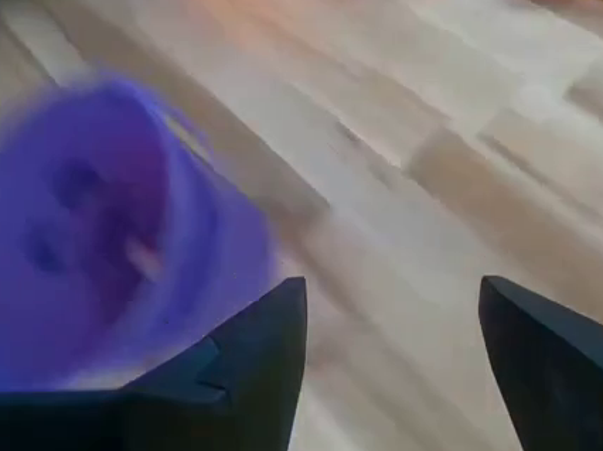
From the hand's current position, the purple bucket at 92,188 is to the left.
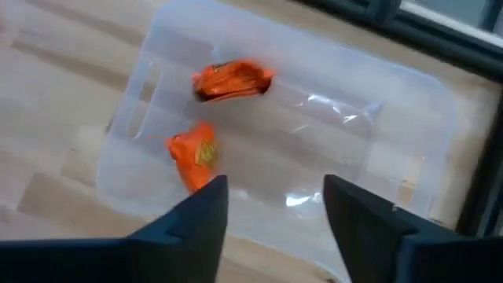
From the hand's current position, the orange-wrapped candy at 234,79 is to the left.
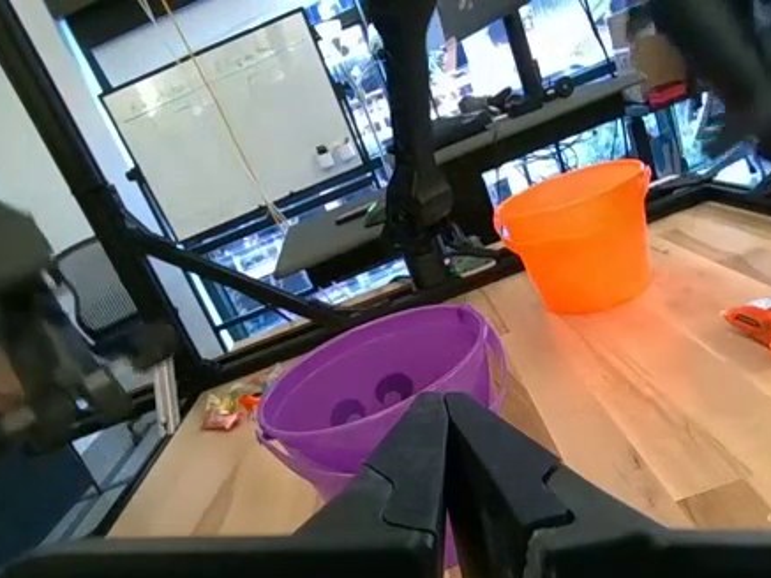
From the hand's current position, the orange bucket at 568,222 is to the right.
